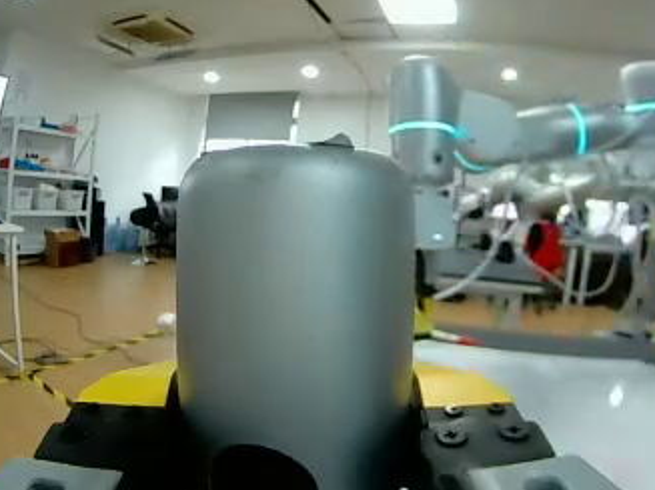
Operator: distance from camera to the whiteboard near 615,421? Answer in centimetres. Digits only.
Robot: 40.8
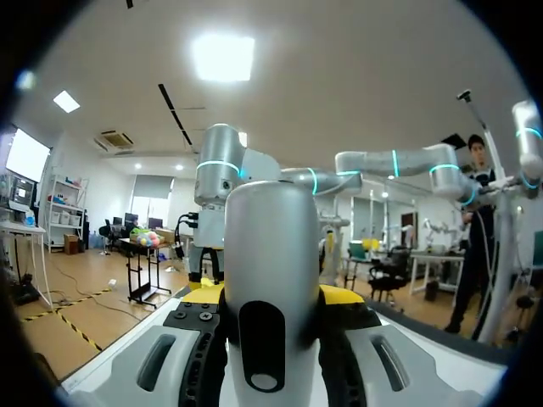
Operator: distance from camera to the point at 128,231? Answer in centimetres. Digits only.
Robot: 357.1
